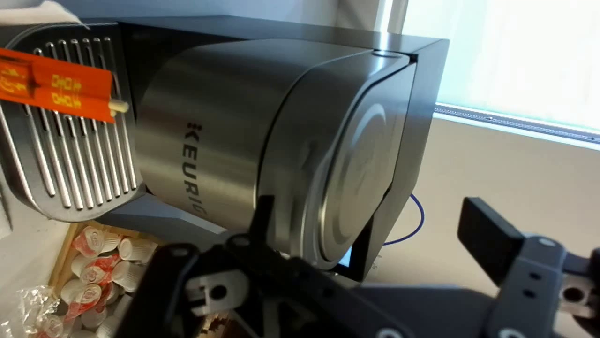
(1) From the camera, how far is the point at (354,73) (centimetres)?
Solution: 18.6 cm
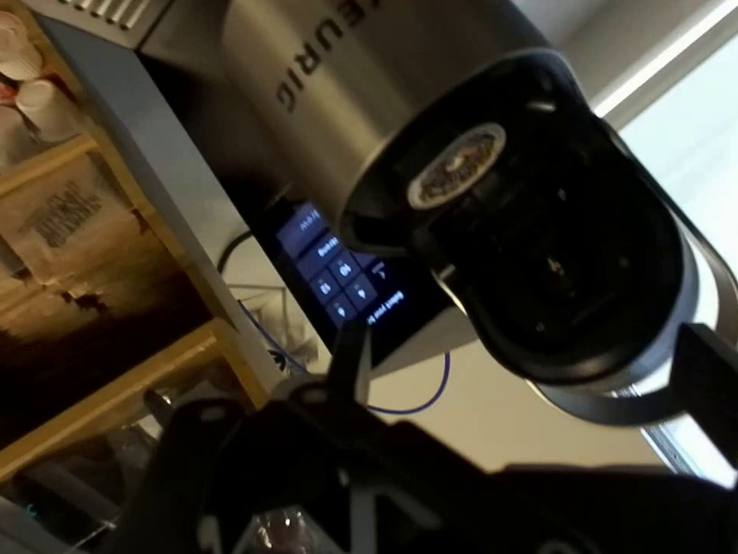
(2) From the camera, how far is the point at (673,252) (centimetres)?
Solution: 21.6 cm
